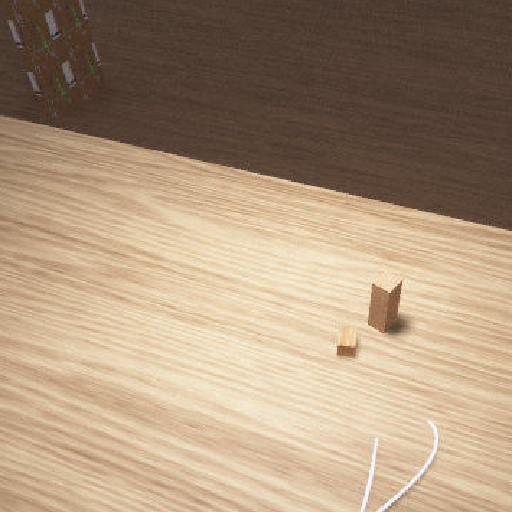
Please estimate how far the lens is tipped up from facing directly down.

45°

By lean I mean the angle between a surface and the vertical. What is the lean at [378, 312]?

1°

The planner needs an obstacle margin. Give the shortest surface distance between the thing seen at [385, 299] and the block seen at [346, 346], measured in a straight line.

3.4 cm

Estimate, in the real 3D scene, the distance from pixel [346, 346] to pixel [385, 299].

9.5 cm

